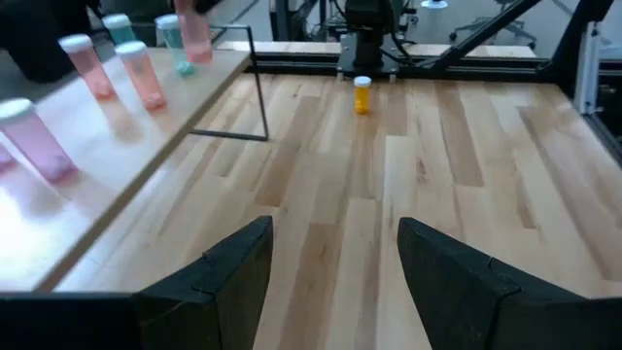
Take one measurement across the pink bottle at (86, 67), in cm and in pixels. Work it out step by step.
True size ≈ 2.4 cm
Edge pixels: (79, 73), (98, 60)
Size in pixels = √((98 − 79)² + (73 − 60)²) = 23 px
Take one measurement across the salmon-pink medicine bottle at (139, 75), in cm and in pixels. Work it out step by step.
True size ≈ 2.3 cm
Edge pixels: (131, 80), (153, 69)
Size in pixels = √((153 − 131)² + (80 − 69)²) = 25 px
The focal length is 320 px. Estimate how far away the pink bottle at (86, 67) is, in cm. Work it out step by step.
Depth = focal length × true size ÷ size in pixels = 320 × 2.4 ÷ 23 = 33.4 cm
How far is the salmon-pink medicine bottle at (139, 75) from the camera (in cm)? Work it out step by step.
Depth = focal length × true size ÷ size in pixels = 320 × 2.3 ÷ 25 = 29.4 cm
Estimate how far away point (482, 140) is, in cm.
48.2
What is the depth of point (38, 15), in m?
2.459
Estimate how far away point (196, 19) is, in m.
0.303
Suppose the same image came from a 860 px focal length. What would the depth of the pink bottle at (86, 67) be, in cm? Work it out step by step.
Depth = focal length × true size ÷ size in pixels = 860 × 2.4 ÷ 23 = 89.7 cm
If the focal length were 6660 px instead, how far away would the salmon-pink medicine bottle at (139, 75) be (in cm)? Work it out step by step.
Depth = focal length × true size ÷ size in pixels = 6660 × 2.3 ÷ 25 = 612.7 cm
